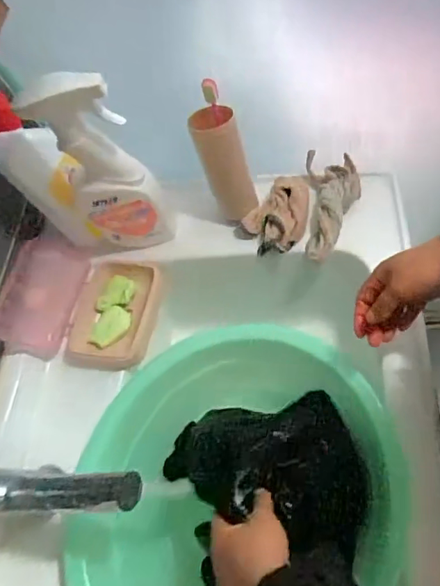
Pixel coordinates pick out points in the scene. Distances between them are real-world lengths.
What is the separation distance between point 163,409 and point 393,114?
1.619ft

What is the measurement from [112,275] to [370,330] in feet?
1.127

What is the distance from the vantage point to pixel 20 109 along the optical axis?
45.5cm

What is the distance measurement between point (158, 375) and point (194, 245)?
17.8 centimetres

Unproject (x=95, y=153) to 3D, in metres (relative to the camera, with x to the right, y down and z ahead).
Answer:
(-0.122, -0.151, 0.517)

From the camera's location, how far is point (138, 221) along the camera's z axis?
0.629m

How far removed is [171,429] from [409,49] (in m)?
0.582

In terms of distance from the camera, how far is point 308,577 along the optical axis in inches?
17.96

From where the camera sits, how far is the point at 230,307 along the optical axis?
728 millimetres

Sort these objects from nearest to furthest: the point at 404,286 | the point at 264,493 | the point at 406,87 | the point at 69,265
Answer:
the point at 404,286 → the point at 264,493 → the point at 406,87 → the point at 69,265

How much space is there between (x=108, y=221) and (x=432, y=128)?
455mm

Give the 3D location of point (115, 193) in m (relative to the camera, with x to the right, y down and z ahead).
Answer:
(-0.110, -0.120, 0.569)

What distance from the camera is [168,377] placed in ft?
2.013

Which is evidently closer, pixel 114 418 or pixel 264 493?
pixel 264 493

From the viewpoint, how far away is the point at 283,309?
0.719m

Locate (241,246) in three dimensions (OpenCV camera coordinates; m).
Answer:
(0.036, -0.071, 0.660)

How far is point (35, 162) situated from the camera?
0.563m

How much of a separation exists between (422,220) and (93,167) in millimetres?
459

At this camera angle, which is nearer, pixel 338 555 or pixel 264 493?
pixel 338 555

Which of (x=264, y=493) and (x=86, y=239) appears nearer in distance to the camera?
(x=264, y=493)

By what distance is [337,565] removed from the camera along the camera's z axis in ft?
1.509

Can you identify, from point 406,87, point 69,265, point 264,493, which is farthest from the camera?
point 69,265

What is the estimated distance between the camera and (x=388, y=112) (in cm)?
61.1
